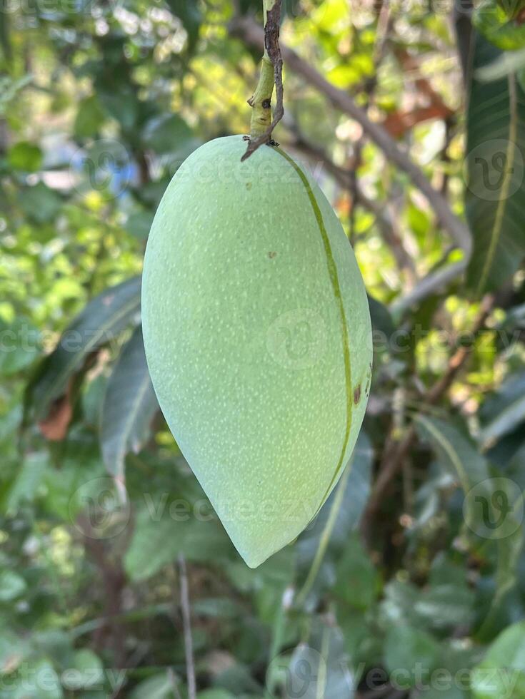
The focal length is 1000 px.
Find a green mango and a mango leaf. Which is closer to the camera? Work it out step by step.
Green mango: pixel (256, 339), depth ≈ 30.2 cm
Mango leaf: pixel (336, 517), depth ≈ 47.6 cm
Depths: 30.2 < 47.6
Closer to the camera: green mango
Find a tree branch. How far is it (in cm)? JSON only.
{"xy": [386, 148], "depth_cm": 53.7}
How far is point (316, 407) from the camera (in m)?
0.309
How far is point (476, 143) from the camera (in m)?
0.429
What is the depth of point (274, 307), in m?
0.302
